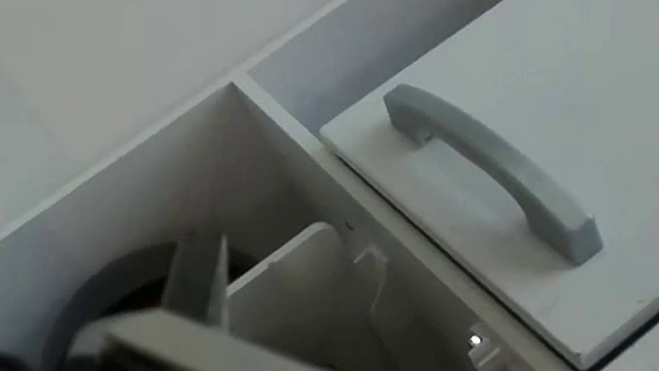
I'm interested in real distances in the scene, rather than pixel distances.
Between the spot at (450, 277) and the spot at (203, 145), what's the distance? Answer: 20.8 cm.
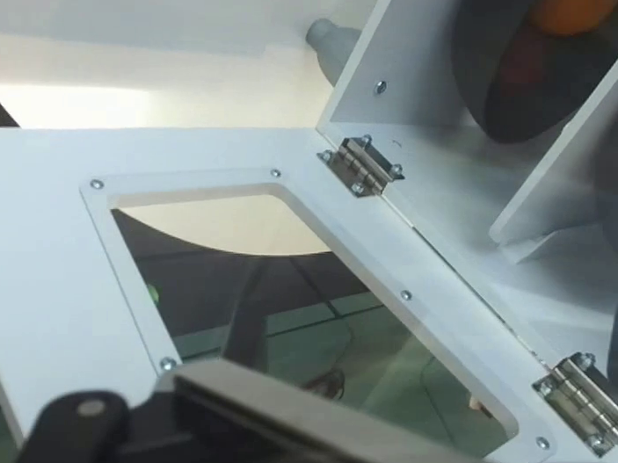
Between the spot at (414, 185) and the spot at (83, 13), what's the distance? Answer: 21.9 cm.
